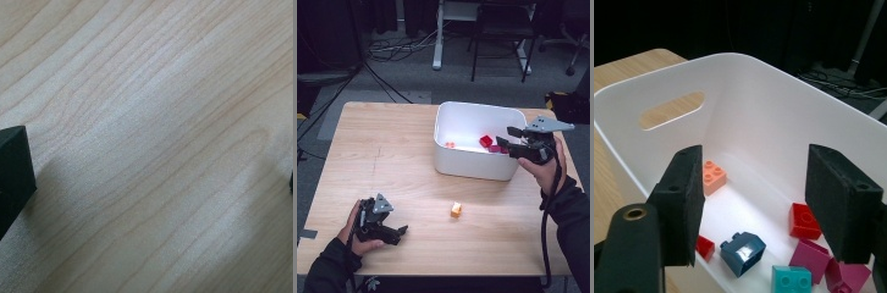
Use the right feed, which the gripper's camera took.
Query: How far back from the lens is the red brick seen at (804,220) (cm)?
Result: Roughly 28.2 cm.
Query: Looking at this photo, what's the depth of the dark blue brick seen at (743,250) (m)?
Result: Estimated at 0.249 m.
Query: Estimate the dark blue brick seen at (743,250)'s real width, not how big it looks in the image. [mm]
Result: I'd estimate 40 mm.
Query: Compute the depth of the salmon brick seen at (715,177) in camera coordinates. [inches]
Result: About 12.5 in.
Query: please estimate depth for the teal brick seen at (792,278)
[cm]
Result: Its depth is about 22.9 cm.
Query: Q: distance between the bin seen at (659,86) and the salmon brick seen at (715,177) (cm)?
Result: Best guess: 12.4 cm.
